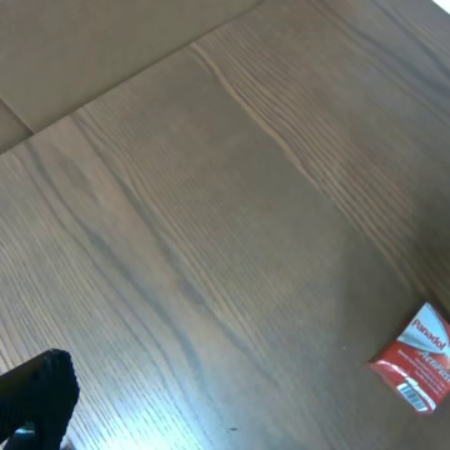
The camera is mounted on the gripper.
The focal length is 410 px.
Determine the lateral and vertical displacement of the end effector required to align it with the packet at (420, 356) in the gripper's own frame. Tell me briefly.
It's 16.1 cm right and 22.0 cm down.
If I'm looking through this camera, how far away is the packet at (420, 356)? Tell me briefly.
The packet at (420, 356) is at a depth of 39.9 cm.
